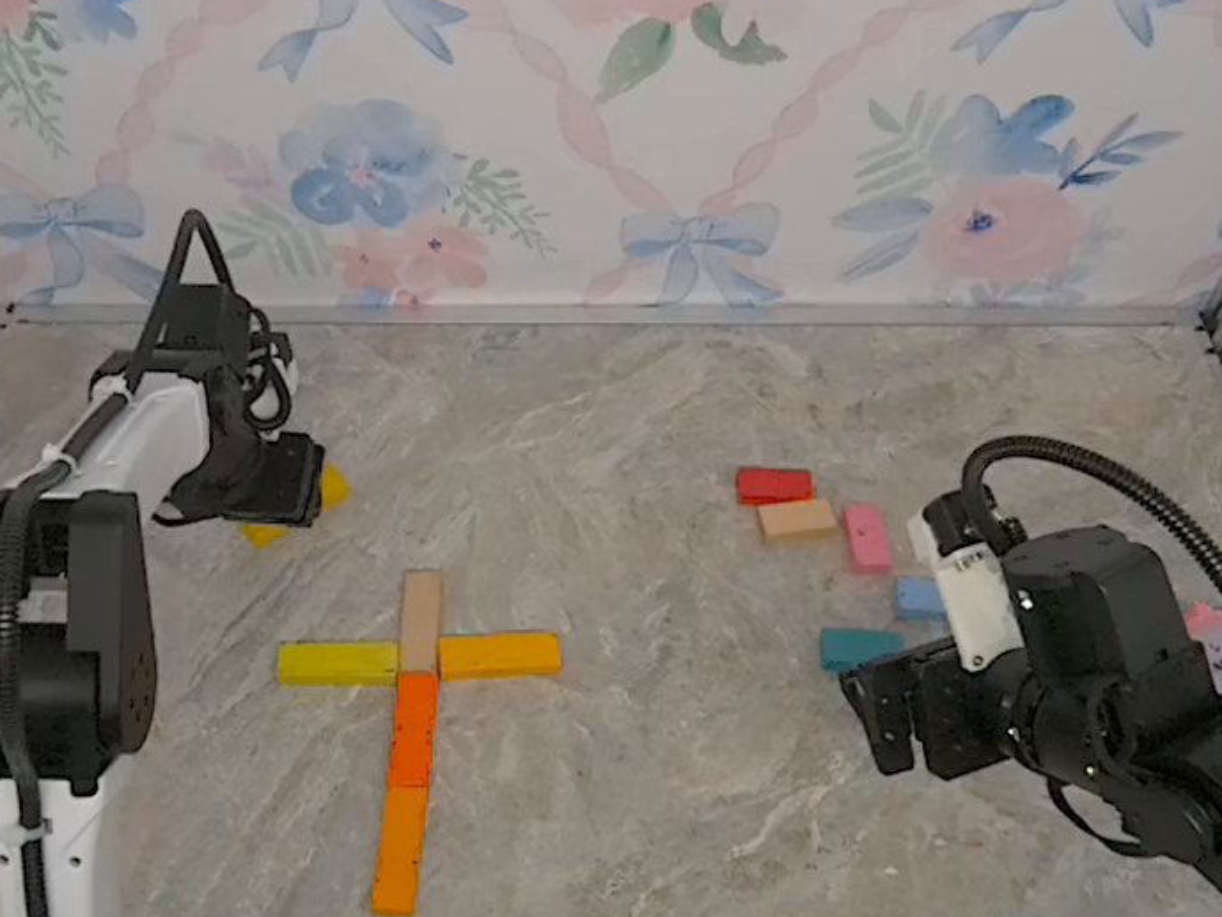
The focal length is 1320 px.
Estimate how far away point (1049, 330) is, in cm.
122.0
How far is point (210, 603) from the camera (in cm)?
103.4
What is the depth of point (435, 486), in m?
1.108
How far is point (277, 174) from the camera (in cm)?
114.8
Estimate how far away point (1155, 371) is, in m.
1.192
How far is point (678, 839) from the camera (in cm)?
91.4
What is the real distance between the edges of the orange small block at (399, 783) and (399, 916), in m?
0.089
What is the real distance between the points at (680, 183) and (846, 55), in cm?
17.5
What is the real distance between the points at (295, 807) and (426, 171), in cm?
54.5
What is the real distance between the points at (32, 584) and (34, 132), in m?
0.588
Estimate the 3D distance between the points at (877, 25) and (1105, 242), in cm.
33.2
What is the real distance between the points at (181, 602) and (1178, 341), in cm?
91.6
